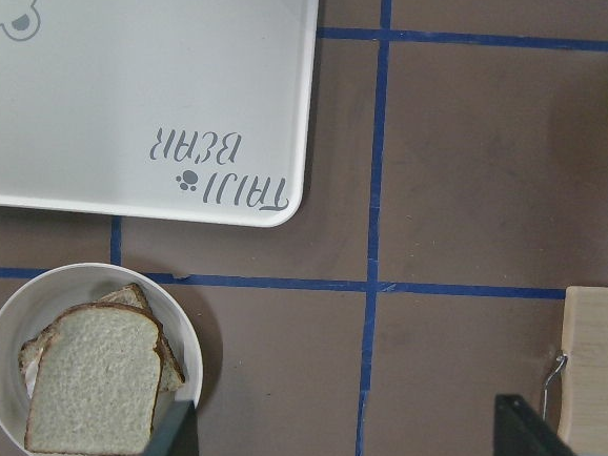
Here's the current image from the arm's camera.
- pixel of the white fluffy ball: not in this picture
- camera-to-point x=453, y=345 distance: 47.1 centimetres
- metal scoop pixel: not visible
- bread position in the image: x=94, y=378
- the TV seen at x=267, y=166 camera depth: no TV visible
